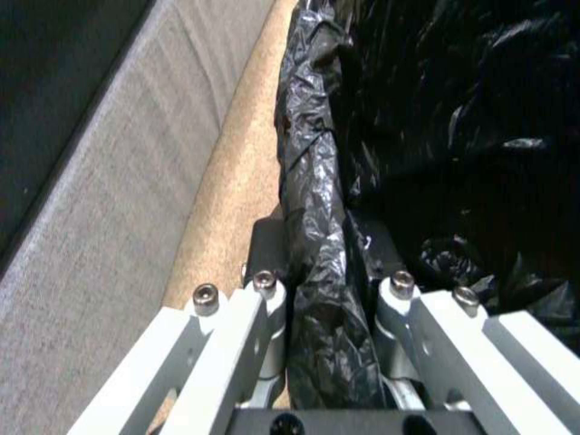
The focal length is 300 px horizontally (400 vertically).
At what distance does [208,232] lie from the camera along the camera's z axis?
1.346ft

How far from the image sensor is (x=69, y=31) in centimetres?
23.5

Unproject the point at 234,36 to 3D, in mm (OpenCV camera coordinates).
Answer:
(-87, -211, 463)

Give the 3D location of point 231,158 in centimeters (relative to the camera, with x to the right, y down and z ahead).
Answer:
(-8.9, -6.5, 45.4)

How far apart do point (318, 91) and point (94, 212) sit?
23.8cm

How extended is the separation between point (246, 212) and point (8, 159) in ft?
0.839

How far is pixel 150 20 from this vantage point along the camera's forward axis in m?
0.308

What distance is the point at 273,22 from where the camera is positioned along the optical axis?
56.9 cm

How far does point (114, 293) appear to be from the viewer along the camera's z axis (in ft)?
0.963

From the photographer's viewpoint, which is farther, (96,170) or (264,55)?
(264,55)

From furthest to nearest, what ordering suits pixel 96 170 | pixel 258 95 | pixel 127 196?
1. pixel 258 95
2. pixel 127 196
3. pixel 96 170

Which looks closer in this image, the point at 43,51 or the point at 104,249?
the point at 43,51

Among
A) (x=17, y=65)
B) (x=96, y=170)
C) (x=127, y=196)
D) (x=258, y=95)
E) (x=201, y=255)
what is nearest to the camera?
(x=17, y=65)

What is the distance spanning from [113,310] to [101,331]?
0.057 feet

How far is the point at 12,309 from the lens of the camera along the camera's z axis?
212 millimetres

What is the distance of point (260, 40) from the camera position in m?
0.545

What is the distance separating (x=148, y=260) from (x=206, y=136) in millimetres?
156

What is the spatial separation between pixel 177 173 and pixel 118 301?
0.433ft

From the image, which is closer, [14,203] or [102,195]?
[14,203]

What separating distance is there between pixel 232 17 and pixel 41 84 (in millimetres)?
297

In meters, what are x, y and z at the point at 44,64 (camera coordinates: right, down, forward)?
(-0.186, -0.086, 0.221)

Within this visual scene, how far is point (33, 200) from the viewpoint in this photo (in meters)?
0.222

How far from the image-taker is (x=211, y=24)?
1.332 feet
